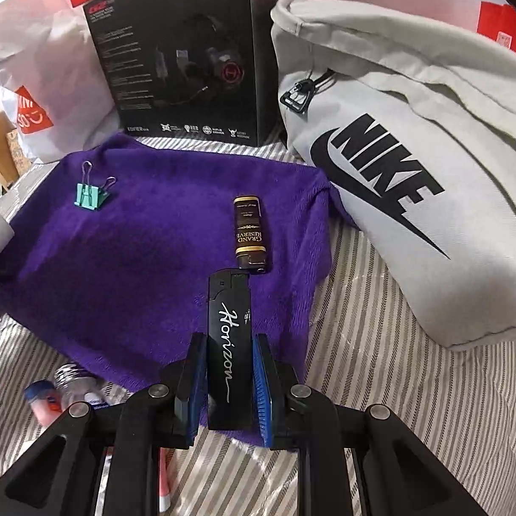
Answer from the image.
more remote of the brown lighter seen at <250, 247> and the grey Nike bag:
The brown lighter.
required jaw opening for the brown lighter seen at <250, 247>:
2.1 centimetres.
viewer distance to the black lighter seen at <229, 329>:
12.1 centimetres.
